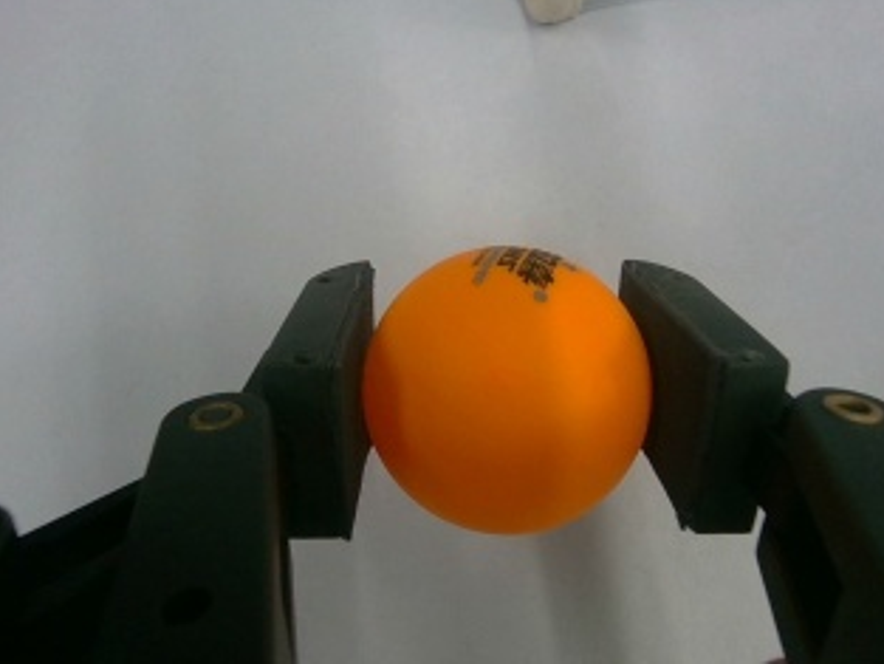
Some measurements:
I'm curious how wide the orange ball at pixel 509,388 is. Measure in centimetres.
approximately 4.1 centimetres
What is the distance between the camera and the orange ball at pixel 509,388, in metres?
approximately 0.082 metres
